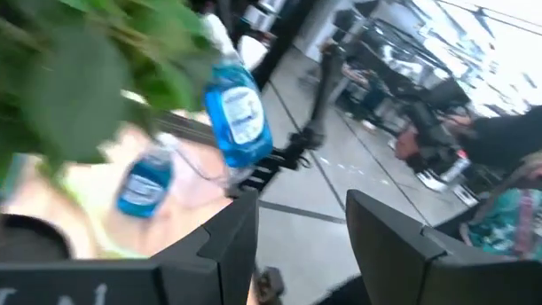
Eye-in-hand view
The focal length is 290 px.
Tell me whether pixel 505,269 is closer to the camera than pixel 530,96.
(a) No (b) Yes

b

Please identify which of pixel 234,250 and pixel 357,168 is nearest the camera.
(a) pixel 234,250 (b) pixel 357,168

a

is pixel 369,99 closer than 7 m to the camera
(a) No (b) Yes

b

